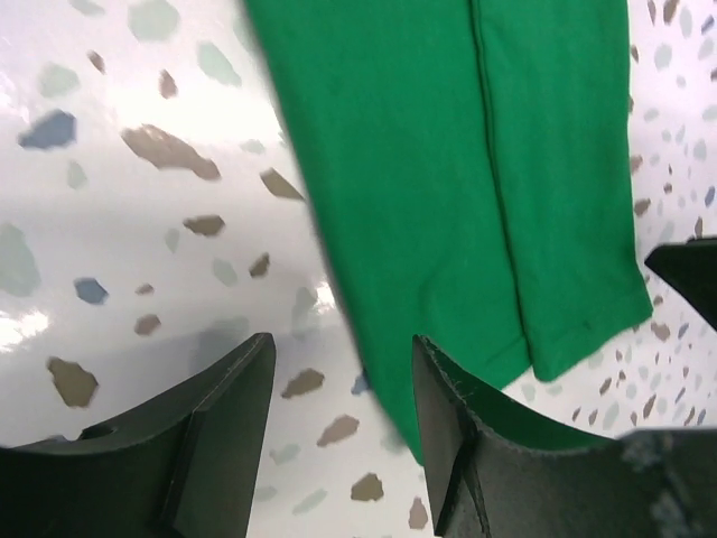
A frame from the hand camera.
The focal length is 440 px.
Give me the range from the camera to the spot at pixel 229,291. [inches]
~6.3 in.
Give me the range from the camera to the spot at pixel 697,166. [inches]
~12.1 in.
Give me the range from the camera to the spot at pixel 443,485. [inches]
~3.7 in.
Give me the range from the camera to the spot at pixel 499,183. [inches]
~8.4 in.
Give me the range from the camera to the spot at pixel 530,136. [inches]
~8.6 in.
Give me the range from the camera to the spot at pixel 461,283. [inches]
~8.3 in.
